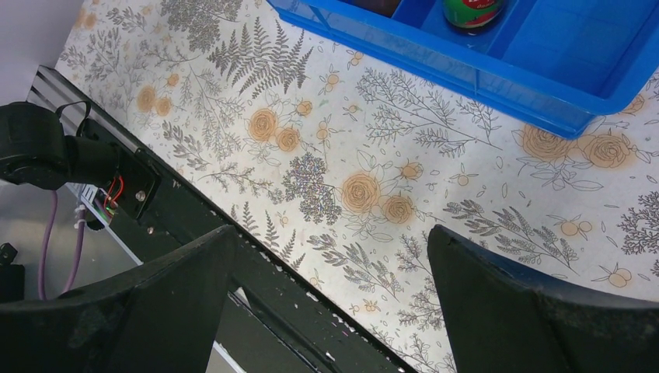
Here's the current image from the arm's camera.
The lateral shift required before the jaws line up with the blue tray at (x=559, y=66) is 0.188 m right.
